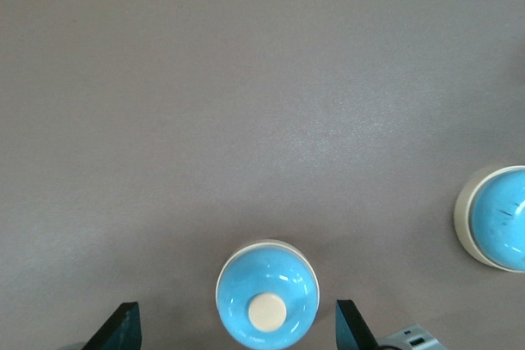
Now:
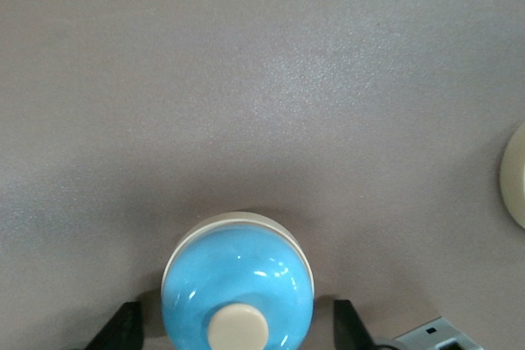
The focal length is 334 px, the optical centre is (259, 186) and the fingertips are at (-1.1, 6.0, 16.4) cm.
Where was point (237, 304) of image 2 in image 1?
[266, 293]
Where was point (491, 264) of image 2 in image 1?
[452, 284]
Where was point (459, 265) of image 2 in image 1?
[427, 284]
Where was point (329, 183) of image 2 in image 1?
[331, 222]
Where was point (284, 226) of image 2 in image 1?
[300, 250]
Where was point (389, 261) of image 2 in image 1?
[375, 279]
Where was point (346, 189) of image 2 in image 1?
[343, 226]
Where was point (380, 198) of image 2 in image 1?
[367, 233]
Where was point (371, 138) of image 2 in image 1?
[360, 191]
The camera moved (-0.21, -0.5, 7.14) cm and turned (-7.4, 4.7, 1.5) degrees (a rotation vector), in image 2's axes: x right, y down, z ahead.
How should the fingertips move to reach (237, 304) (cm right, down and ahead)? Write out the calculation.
In image 1: (266, 293)
Lens distortion: small
With the camera's turn undone = (266, 293) rotated by (7.4, -4.7, -1.5) degrees = (241, 247)
Disparity in y = 247 − 304 = -57 px
Pixels from centre = 247 − 186 = 61 px
Depth = (focal length × move down − pixels from centre × move ahead) / disparity = (334 × (-0.5) − 61 × 7.14) / (-57) = (-167 − 435.54) / (-57) = -602.54 / (-57) = 10.6 cm
Right of the camera = (x − centre x) × depth / focal length = (237 − 259) × 10.6 / 334 = -0.7 cm
Down from the camera = (y − centre y) × depth / focal length = (304 − 186) × 10.6 / 334 = 3.7 cm
Offset = (right, down, depth) − fingertips = (-0.7, 3.7, 10.6) − (-1.1, 6.0, 16.4) = (0.4, -2.3, -5.8) cm
Between the fingers? no
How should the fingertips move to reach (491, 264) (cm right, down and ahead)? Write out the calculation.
In image 1: (452, 284)
Lens distortion: small
With the camera's turn undone = (452, 284) rotated by (7.4, -4.7, -1.5) degrees = (414, 231)
Disparity in x = 414 − 491 = -77 px
Pixels from centre = 414 − 259 = 155 px
Depth = (focal length × move right − pixels from centre × move ahead) / disparity = (334 × (-0.21) − 155 × 7.14) / (-77) = (-70.14 − 1106.7) / (-77) = -1176.84 / (-77) = 15.3 cm
Right of the camera ≈ 10.8 cm
Down from the camera ≈ 3.6 cm
Offset = (right, down, depth) − fingertips = (10.8, 3.6, 15.3) − (-1.1, 6.0, 16.4) = (11.9, -2.4, -1.1) cm
Between the fingers? no
